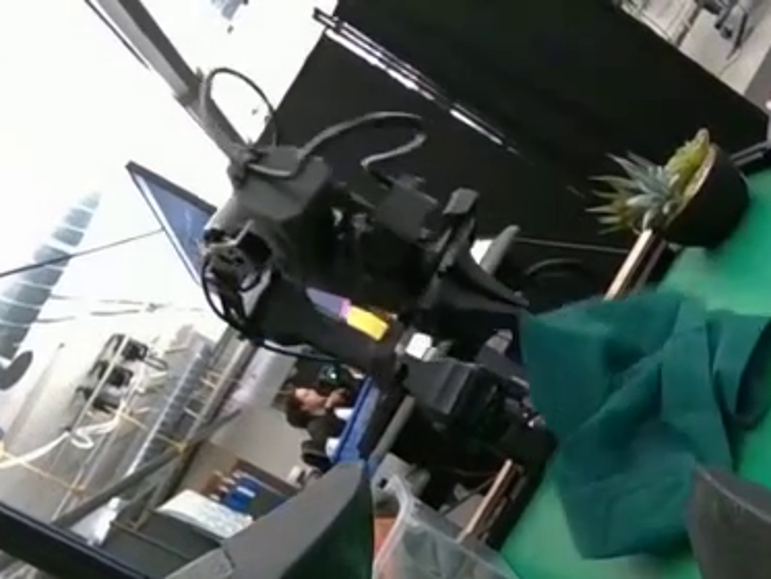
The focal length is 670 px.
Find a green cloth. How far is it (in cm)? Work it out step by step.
Location: (650, 383)
Opposite edges: (556, 437), (767, 404)
Size in pixels = sqrt((767 - 556)^2 + (437 - 404)^2) = 214 px
Actual size ≈ 16.0 cm
Distance from the camera = focal length * actual size / size in pixels = 670 * 16.0 / 214 = 50.1 cm
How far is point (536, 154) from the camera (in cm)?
246.8
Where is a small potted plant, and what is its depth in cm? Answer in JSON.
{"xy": [681, 199], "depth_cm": 64.2}
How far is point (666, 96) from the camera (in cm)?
242.3
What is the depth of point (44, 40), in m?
3.164
